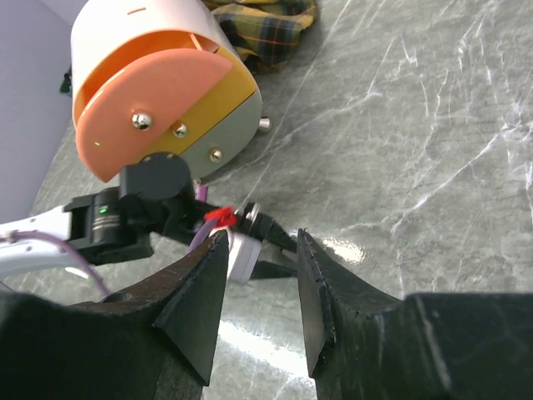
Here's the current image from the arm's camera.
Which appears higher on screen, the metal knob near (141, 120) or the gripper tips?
the metal knob near (141, 120)

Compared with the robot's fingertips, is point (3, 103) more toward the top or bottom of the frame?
top

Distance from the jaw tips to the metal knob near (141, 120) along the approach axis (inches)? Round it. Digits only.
8

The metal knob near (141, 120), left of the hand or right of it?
left

